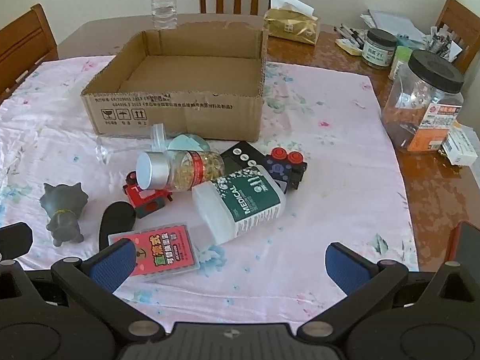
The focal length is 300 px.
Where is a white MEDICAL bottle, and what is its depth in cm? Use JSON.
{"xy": [241, 206], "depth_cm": 29.0}
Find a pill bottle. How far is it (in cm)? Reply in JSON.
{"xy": [182, 170], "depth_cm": 30.0}
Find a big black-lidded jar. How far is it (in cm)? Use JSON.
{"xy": [425, 101], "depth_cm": 33.6}
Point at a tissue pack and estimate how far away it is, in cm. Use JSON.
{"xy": [292, 24], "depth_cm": 61.3}
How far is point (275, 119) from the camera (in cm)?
44.1
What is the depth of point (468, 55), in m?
0.896
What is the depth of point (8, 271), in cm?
6.7
